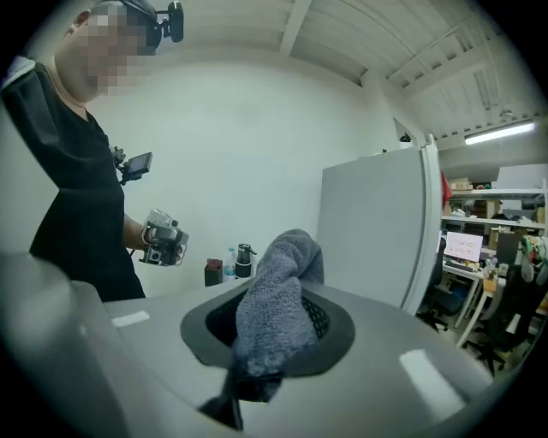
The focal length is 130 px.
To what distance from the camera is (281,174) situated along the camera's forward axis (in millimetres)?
771

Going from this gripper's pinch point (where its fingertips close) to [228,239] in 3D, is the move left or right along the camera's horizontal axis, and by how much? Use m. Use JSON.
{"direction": "left", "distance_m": 0.251}

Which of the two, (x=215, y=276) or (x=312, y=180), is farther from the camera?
(x=312, y=180)

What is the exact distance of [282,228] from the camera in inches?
30.85

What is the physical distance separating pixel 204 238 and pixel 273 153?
66.2 cm

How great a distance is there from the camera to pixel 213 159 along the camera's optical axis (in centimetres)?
69.5

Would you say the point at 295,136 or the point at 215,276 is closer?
the point at 215,276

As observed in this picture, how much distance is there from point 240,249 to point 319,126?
1007mm

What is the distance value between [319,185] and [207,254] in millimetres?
830

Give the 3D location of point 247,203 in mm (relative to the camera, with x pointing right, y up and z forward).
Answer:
(-142, 78, 743)

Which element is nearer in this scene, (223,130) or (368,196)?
(368,196)

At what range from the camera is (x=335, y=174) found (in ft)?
1.987

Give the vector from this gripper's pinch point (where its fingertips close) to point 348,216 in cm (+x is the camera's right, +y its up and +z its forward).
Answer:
(34.9, 5.2, 43.1)

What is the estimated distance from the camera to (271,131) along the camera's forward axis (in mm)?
749

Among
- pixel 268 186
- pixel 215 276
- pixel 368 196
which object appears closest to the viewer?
pixel 368 196

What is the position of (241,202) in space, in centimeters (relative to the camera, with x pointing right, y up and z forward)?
(-17.6, 8.3, 73.6)

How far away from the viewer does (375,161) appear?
0.414 meters

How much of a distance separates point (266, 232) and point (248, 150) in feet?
1.677

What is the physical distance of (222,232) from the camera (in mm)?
723

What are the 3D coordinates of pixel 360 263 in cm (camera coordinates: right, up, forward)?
(36.4, -19.2, 45.6)

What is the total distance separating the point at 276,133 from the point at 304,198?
463 mm

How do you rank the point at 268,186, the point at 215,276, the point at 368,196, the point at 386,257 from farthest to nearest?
1. the point at 268,186
2. the point at 215,276
3. the point at 368,196
4. the point at 386,257

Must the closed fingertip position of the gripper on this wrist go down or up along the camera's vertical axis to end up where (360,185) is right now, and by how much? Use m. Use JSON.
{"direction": "up", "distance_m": 0.187}

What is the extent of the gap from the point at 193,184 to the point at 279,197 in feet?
1.690

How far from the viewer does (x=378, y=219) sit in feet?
1.332

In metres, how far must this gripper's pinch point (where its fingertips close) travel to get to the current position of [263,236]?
0.663

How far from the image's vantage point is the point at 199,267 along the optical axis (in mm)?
699
